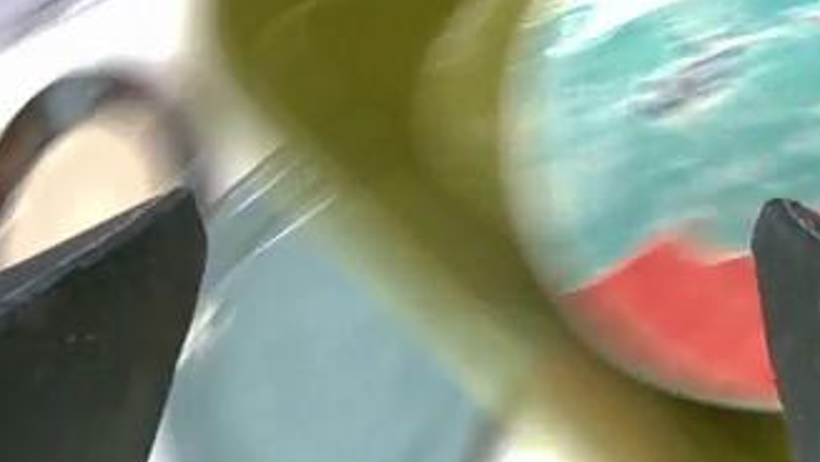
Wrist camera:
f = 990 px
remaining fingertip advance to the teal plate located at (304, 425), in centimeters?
10.2
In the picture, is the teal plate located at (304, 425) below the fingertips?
yes
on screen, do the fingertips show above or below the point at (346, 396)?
above
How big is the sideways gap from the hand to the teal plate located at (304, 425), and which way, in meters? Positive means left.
0.099
